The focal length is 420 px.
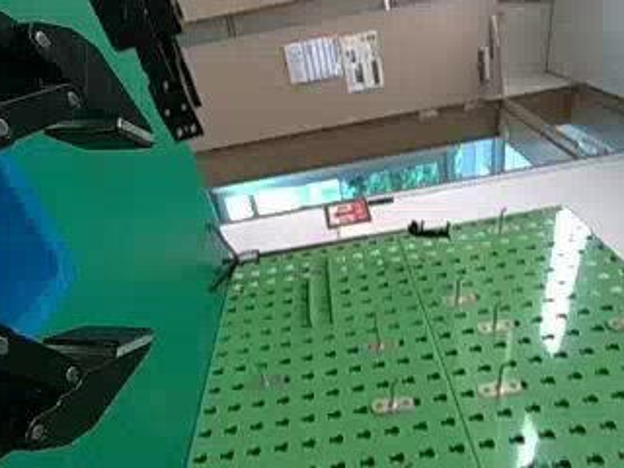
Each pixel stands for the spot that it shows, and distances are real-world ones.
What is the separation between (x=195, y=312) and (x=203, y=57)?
74.86 inches

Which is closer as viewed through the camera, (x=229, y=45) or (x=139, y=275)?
(x=139, y=275)

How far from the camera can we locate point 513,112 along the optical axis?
89.05 inches

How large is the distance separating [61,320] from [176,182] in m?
0.510

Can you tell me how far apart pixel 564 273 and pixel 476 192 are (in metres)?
0.623

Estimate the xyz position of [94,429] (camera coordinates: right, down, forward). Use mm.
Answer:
(-272, 246, 534)

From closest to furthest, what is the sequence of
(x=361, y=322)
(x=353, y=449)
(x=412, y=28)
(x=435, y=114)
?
(x=353, y=449) → (x=361, y=322) → (x=412, y=28) → (x=435, y=114)

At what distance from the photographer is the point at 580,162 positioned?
1.573 m

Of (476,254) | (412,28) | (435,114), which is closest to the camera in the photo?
(476,254)

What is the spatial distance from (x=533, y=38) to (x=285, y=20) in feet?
4.973

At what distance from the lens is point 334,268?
115.7cm

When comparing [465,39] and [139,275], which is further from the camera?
[465,39]

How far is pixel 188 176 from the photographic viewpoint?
1060 millimetres

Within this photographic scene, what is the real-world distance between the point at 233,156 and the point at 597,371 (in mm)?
2289

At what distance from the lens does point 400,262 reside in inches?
44.14

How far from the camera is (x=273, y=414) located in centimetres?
80.4

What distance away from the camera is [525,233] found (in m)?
1.123

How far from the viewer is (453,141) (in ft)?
8.537

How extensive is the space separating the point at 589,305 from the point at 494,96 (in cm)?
190.7

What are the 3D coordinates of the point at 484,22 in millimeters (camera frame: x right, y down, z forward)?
(956, -1172, 2281)

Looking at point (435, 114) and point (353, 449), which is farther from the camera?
point (435, 114)

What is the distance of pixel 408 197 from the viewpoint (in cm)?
159.6

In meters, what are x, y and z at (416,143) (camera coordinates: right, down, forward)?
(0.654, -0.566, 2.608)
